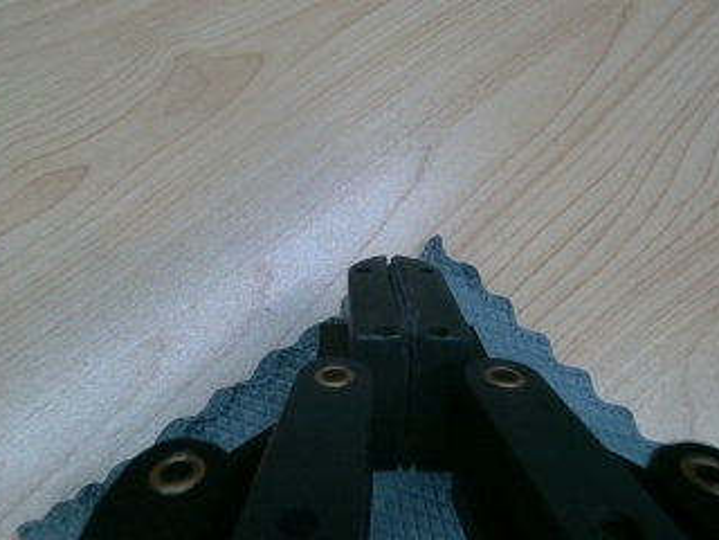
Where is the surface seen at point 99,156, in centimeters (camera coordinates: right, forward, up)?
(-7.7, 14.1, 3.4)

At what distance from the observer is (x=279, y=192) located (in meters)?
0.143

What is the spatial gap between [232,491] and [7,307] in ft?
0.322

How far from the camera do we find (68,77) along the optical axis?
15.1 cm

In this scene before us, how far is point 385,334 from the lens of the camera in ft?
0.276

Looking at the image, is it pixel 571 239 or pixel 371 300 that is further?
pixel 571 239

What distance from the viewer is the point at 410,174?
15.1cm

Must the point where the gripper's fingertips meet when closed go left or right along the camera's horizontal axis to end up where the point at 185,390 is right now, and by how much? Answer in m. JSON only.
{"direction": "left", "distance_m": 0.048}

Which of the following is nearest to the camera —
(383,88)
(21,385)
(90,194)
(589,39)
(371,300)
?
(371,300)

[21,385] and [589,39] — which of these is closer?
[21,385]

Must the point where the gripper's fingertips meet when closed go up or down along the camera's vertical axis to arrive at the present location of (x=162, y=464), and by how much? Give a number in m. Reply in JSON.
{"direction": "down", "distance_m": 0.016}

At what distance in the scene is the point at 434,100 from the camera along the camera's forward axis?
16.4cm

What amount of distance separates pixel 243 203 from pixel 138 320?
43 mm

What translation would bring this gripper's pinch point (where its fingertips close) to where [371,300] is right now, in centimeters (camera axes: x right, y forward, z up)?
(-0.3, -2.1, 0.2)

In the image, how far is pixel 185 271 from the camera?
13.0cm

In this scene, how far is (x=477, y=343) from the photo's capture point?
0.284 ft

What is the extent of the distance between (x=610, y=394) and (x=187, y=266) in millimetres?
118

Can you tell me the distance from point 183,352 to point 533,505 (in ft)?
0.307

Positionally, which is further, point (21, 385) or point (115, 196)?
point (115, 196)

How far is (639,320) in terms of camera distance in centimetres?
14.0

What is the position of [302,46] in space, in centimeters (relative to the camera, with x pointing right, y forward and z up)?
(-2.0, 16.7, 7.7)

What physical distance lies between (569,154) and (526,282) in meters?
0.050

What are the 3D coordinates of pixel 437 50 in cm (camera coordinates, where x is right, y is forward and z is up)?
(2.7, 17.3, 7.8)

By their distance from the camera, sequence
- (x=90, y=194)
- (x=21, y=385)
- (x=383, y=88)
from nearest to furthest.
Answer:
(x=21, y=385) < (x=90, y=194) < (x=383, y=88)

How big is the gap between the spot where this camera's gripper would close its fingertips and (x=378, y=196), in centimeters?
4.4

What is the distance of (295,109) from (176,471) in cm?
12.3

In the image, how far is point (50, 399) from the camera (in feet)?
0.374
